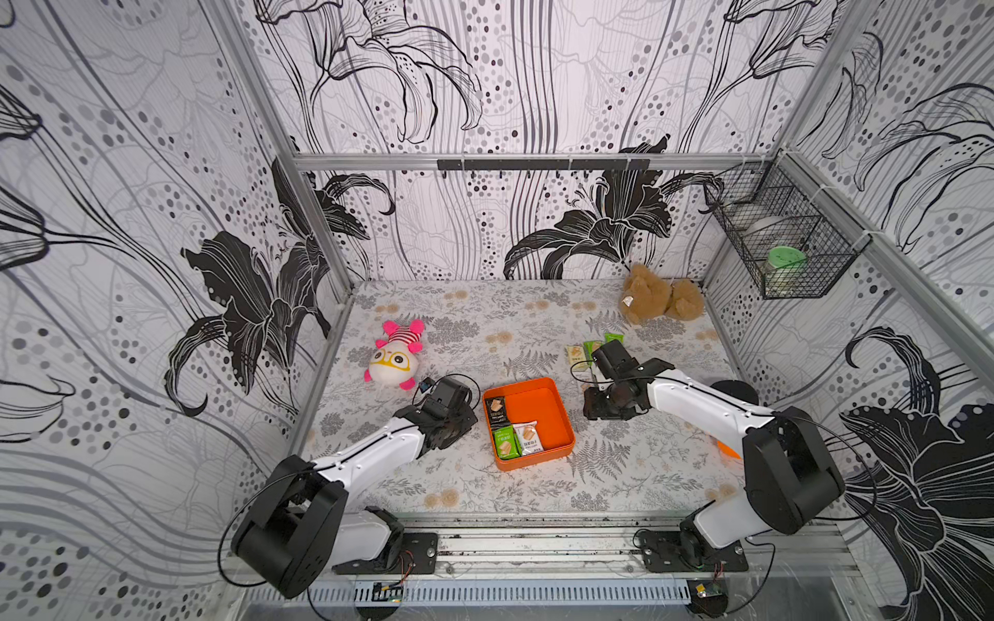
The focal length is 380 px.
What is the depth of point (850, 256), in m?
0.710
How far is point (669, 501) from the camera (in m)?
0.818
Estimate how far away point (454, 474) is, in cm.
85.7
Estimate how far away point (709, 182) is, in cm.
100.2
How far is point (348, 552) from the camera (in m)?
0.551
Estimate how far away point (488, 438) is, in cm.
88.3
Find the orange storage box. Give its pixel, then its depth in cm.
(531, 423), 90.3 cm
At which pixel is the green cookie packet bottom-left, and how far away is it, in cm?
(508, 446), 86.1 cm
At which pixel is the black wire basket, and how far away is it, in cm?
(790, 232), 80.5 cm
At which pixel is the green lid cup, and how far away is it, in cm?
(782, 259), 80.3 cm
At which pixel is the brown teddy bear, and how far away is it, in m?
(645, 296), 1.070 m
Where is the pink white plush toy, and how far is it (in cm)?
(394, 360), 96.0 cm
